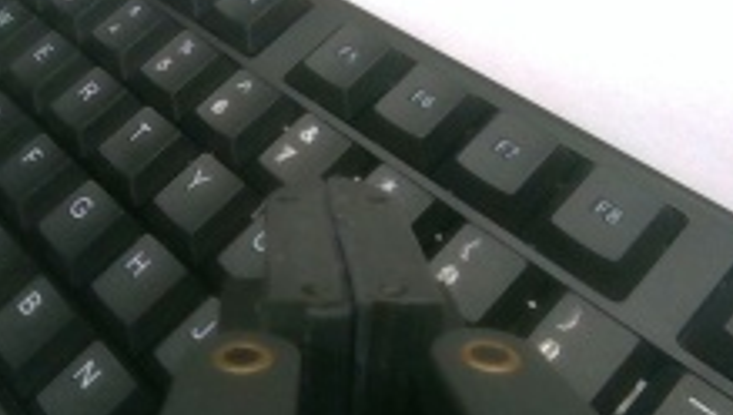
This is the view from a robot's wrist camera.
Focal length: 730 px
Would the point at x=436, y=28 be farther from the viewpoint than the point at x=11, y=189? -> Yes.
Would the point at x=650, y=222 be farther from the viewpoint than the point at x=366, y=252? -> Yes.
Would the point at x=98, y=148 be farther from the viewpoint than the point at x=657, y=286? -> Yes.
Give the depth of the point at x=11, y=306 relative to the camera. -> 125 millimeters.
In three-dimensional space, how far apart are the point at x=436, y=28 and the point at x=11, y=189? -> 104 millimeters.
